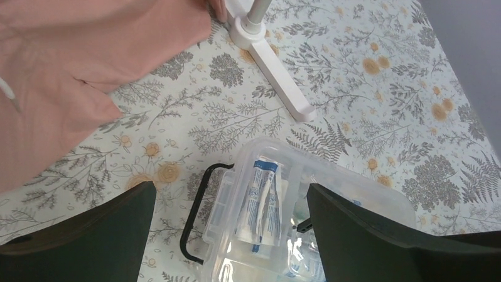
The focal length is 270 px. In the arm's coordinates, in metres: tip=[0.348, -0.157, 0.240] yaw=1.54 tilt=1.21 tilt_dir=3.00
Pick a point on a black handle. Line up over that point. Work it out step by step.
Black handle: pixel (220, 164)
Going straight down, the gripper lands at: (181, 219)
Error right in the image ~ 0.032 m
Error up in the image ~ 0.058 m
Image right, in the arm's axes = (cos(yaw), sin(yaw)) = (cos(1.54), sin(1.54)) = (0.031, 1.000)
Image up, in the arm's axes = (-sin(yaw), cos(yaw)) = (-1.000, 0.031)
Move = error right * image right + error up * image up = 0.032 * (0.031, 1.000) + 0.058 * (-1.000, 0.031) = (-0.057, 0.034) m
Goal = tip + move = (0.348, -0.157) + (-0.057, 0.034) = (0.291, -0.123) m
Length of the move = sqrt((-0.057)**2 + 0.034**2) = 0.066 m
Already lined up (within 0.02 m)? 0.066 >= 0.02, so no
